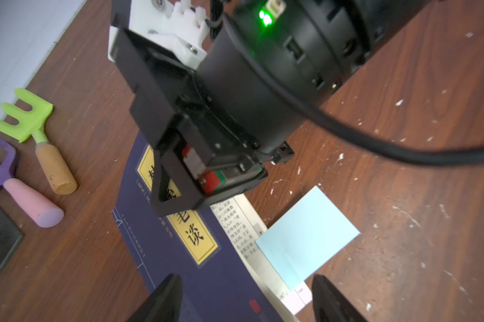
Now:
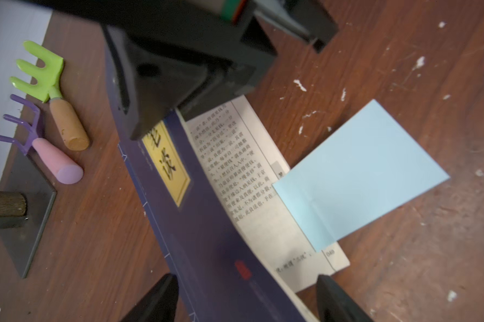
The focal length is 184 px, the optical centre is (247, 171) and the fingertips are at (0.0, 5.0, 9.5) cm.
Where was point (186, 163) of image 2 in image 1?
[215, 235]
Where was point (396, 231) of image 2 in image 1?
[334, 264]
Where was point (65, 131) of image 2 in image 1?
[54, 177]
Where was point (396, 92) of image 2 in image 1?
[329, 173]
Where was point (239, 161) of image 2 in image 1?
[228, 223]
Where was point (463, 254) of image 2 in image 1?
[371, 278]
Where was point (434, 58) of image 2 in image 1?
[348, 155]
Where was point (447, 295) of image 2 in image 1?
[366, 306]
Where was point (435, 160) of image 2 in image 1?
[353, 221]
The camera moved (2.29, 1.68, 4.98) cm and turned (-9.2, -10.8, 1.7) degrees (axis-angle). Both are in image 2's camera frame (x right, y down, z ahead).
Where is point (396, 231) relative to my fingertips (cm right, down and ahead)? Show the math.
Match in image 1: (334, 264)
Lens distortion: small
Corrected for the turn = (334, 264) rotated by (9.2, 10.8, -1.7) degrees = (376, 234)
Shift in x = 376 - 396 = -20 px
Pixels from centre = 376 - 247 = 129 px
Depth = (focal length × move right - pixels from centre × move ahead) / shift = (184 × 2.29 - 129 × 4.98) / (-20) = (421.36 - 642.42) / (-20) = -221.06 / (-20) = 11.1 cm
Right of the camera ≈ 9.0 cm
Down from the camera ≈ 3.3 cm
Offset = (right, down, depth) - fingertips = (9.0, 3.3, 11.1) - (0.0, 5.0, 9.5) = (9.0, -1.7, 1.6) cm
Between the fingers? no
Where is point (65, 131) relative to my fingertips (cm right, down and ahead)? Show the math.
Match in image 1: (54, 177)
Lens distortion: small
Corrected for the turn = (54, 177) rotated by (9.2, 10.8, -1.7) degrees = (115, 153)
Shift in x = 115 - 65 = 50 px
Pixels from centre = 115 - 247 = -132 px
Depth = (focal length × move right - pixels from centre × move ahead) / shift = (184 × 2.29 - (-132) × 4.98) / 50 = (421.36 - (-657.36)) / 50 = 1078.72 / 50 = 21.6 cm
Right of the camera ≈ -21.5 cm
Down from the camera ≈ -4.5 cm
Offset = (right, down, depth) - fingertips = (-21.5, -4.5, 21.6) - (0.0, 5.0, 9.5) = (-21.5, -9.5, 12.1) cm
Between the fingers? no
